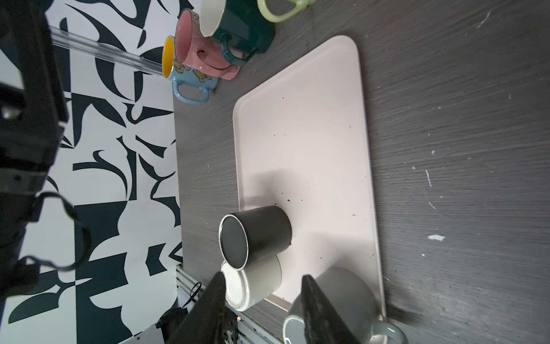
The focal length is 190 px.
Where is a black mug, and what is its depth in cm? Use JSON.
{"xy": [255, 234], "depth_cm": 28.1}
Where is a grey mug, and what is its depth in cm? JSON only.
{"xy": [350, 296], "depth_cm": 22.3}
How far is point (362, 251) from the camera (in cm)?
24.8
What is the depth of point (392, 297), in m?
0.227
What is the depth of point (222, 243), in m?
0.319
